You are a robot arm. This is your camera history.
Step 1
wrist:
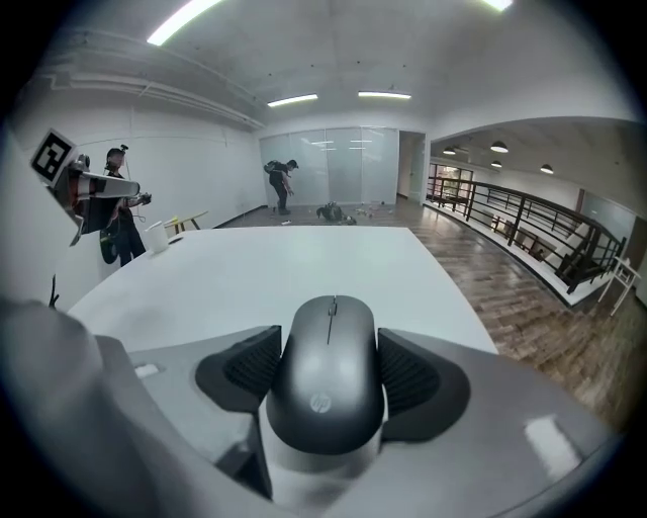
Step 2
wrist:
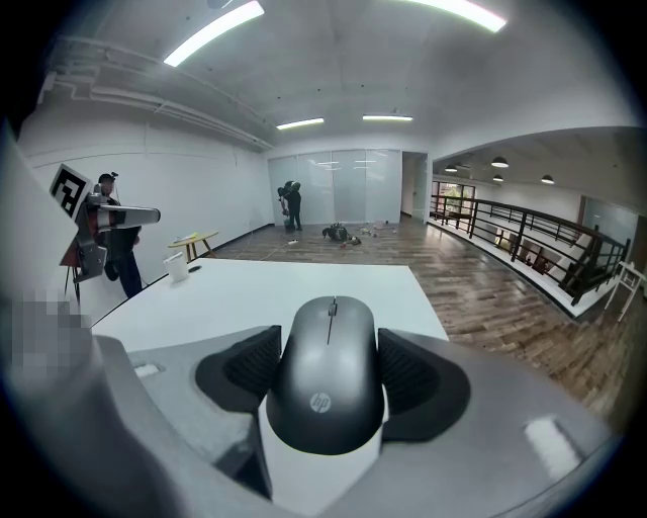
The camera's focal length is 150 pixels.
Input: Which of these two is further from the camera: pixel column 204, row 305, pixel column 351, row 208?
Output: Pixel column 351, row 208.
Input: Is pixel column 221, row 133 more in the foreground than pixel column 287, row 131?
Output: Yes.
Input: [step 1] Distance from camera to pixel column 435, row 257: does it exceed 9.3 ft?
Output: No.
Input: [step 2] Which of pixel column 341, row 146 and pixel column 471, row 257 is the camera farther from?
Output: Pixel column 341, row 146.
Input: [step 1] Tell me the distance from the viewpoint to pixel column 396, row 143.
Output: 11.0 ft.
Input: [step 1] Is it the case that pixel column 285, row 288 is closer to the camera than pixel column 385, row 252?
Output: Yes.
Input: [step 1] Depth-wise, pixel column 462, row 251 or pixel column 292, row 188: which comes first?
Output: Pixel column 462, row 251.
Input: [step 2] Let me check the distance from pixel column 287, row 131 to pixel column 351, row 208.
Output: 10.1 ft.
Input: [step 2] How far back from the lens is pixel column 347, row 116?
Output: 10.9 ft.
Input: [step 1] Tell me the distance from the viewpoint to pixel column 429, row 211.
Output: 11.1 ft.
